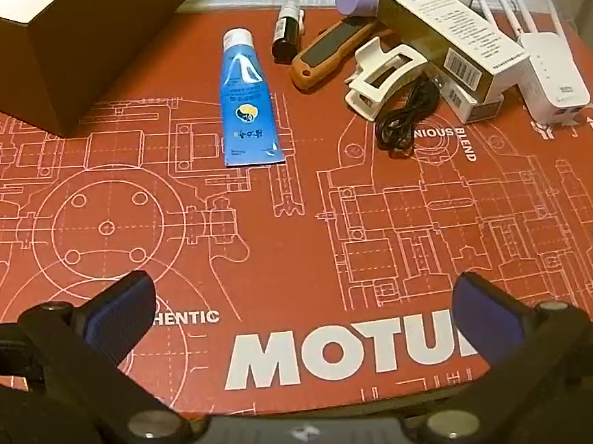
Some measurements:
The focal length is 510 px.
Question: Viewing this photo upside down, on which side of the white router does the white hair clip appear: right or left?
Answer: Right.

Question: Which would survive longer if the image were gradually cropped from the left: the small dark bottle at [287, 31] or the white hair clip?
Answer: The white hair clip.

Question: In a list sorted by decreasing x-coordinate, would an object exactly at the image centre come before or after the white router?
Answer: After.

